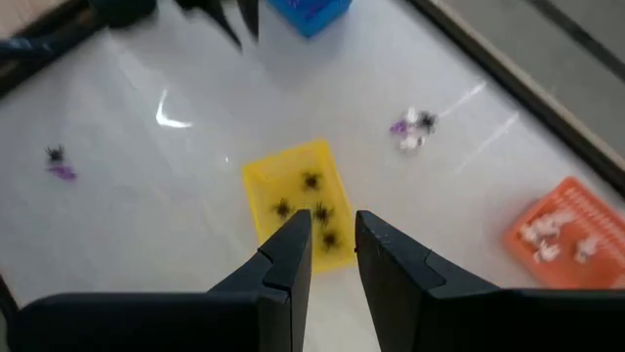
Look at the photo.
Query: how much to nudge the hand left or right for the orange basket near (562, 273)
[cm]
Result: 31.0 centimetres to the right.
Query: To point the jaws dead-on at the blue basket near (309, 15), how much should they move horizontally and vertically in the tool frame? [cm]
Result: 1.3 centimetres to the left, 11.2 centimetres up.
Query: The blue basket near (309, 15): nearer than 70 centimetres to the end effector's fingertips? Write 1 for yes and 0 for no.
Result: 1
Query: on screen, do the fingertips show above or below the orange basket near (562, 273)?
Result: Above.
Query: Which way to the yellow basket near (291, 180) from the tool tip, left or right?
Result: Left.
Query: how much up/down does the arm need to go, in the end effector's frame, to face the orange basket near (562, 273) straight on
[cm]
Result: 20.1 centimetres down.
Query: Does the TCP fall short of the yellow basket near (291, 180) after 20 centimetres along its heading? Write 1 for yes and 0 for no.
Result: 1
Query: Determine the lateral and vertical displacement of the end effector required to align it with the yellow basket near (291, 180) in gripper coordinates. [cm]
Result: 3.7 centimetres to the left, 10.7 centimetres down.
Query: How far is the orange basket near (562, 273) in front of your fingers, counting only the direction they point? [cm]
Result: Roughly 23.4 centimetres.
